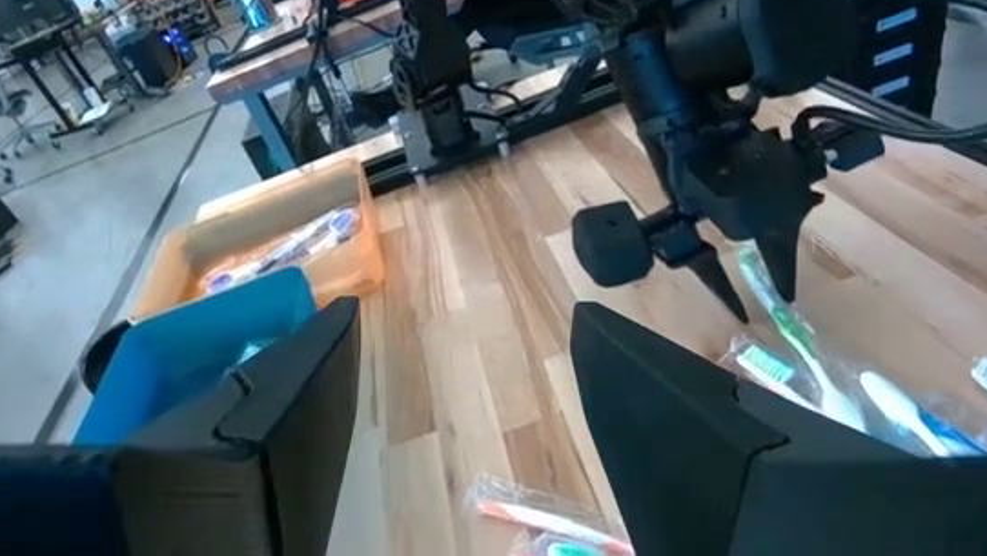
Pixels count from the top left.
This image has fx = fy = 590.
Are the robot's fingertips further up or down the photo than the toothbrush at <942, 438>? The robot's fingertips are further up in the photo.
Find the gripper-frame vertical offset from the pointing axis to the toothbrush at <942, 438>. Roughly 14.0 centimetres down.
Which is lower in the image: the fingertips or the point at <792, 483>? In the image, the point at <792, 483> appears lower than the fingertips.
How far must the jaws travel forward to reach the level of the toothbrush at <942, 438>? I'd say 14.4 centimetres.
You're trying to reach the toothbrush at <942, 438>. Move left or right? For the toothbrush at <942, 438>, it's right.
